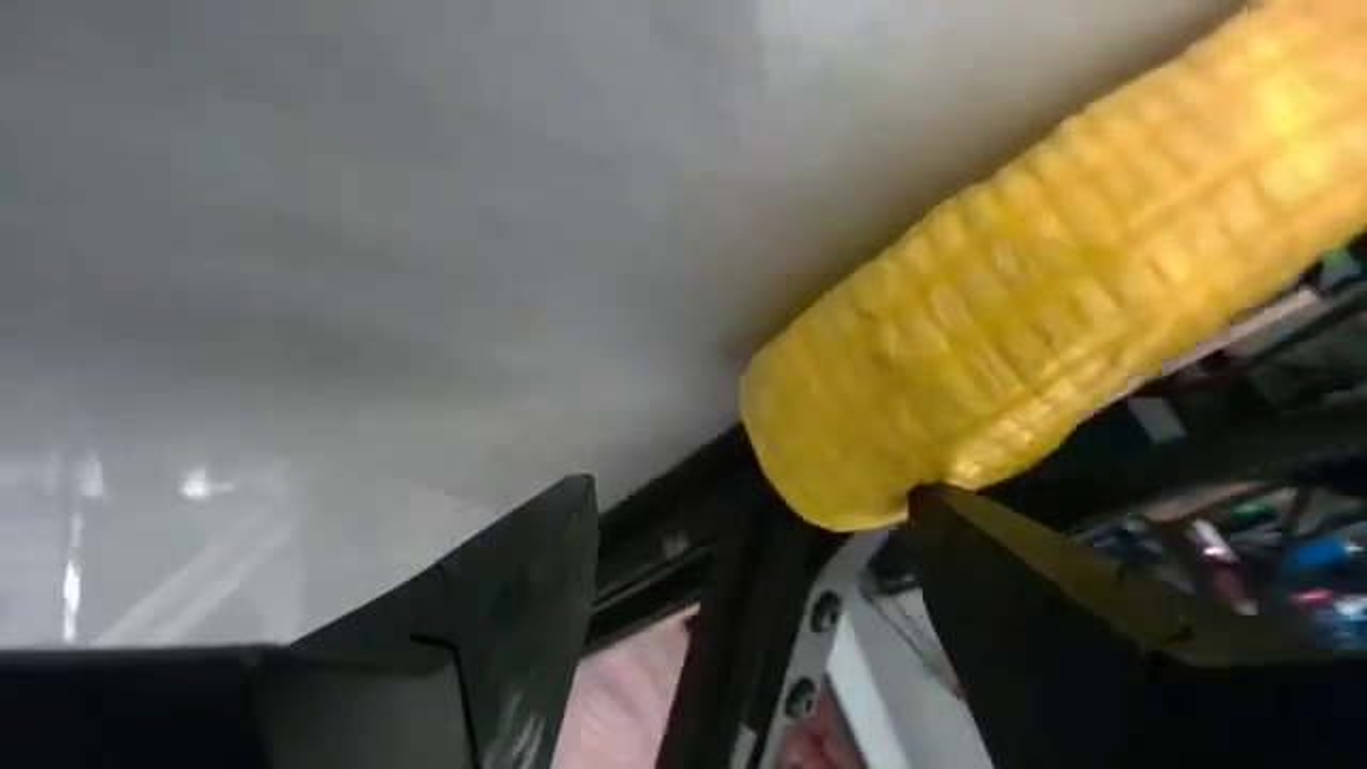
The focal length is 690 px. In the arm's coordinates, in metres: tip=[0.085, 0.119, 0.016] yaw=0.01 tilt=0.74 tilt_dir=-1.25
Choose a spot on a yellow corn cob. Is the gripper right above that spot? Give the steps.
Yellow corn cob: pixel (1090, 259)
Going straight down, the gripper lands at: (699, 339)
Error right in the image ≈ 0.055 m
Error up in the image ≈ 0.024 m
Image right, in the arm's axes = (cos(yaw), sin(yaw)) = (cos(0.01), sin(0.01)) = (1.000, 0.010)
Image up, in the arm's axes = (-sin(yaw), cos(yaw)) = (-0.010, 1.000)
Move = error right × image right + error up × image up = 0.055 × (1.000, 0.010) + 0.024 × (-0.010, 1.000) = (0.055, 0.025) m
New position = tip + move = (0.085, 0.119) + (0.055, 0.025) = (0.140, 0.144) m
Distance to move = √(0.055² + 0.025²) = 0.060 m
Lined up (within 0.02 m)? 0.060 ≥ 0.02, so no
